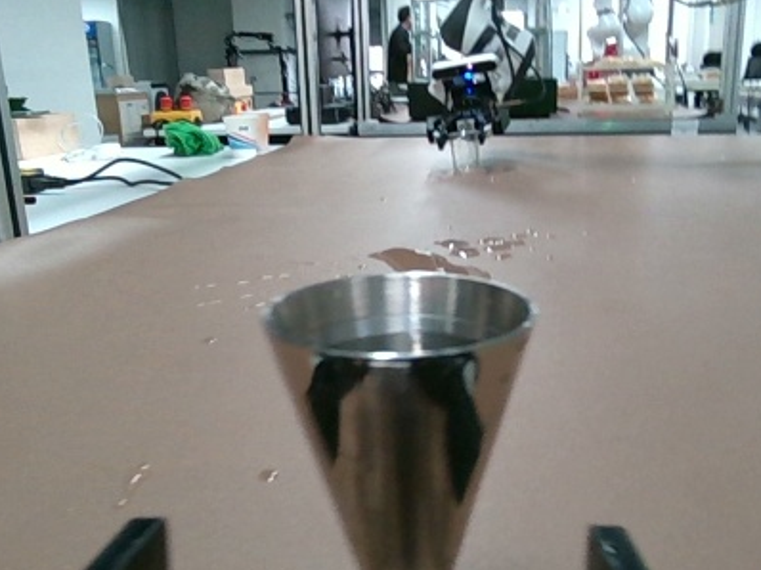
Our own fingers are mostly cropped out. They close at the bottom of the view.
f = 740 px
How should I move — left/right, up/down — so the gripper aims at the jigger? In centimetres, please. Just the number. Use signs: + is left and up.
[-0.6, +5.2]
